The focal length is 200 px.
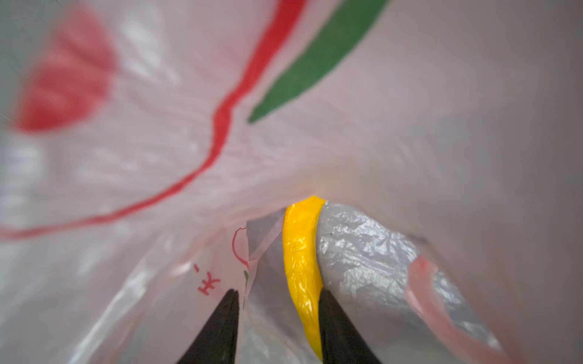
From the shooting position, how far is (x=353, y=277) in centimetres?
17.5

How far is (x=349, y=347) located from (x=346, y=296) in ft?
0.429

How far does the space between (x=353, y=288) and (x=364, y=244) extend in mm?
39

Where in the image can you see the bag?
[158, 189]

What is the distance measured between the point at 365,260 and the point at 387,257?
17 mm

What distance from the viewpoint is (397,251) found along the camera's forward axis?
0.158m

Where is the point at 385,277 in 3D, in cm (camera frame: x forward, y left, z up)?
(16.4, -8.6, -7.2)

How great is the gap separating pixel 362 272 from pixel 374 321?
0.039m

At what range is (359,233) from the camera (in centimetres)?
16.9

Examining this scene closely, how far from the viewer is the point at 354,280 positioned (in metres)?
0.175

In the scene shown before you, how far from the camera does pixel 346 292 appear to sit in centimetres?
17.9

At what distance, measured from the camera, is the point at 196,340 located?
2.48 inches

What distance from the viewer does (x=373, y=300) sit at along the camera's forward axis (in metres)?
0.170

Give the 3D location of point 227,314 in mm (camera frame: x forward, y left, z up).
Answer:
(68, 17, -41)

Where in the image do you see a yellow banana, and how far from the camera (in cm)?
(301,252), 16.2 cm

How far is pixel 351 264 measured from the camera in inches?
6.89
